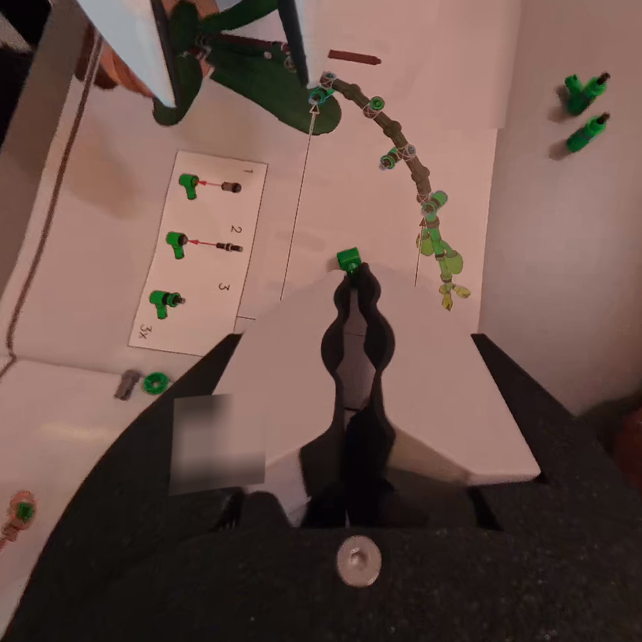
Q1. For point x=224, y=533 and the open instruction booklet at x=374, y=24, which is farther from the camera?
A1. The open instruction booklet at x=374, y=24

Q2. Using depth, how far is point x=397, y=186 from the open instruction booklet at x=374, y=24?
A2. Approximately 7.5cm

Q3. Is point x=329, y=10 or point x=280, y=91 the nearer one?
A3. Point x=329, y=10

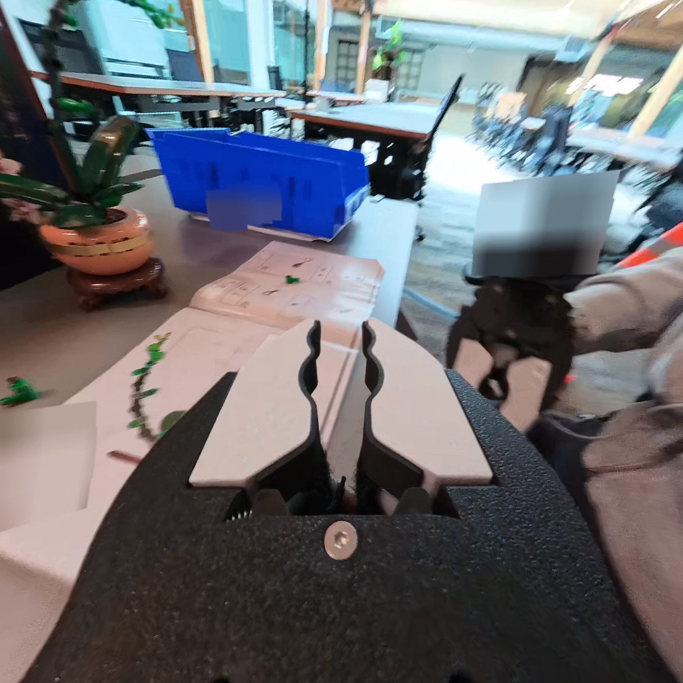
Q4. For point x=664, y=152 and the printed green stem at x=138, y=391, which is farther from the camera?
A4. Point x=664, y=152

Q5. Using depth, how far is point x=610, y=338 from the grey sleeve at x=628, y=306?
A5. Approximately 3.3cm

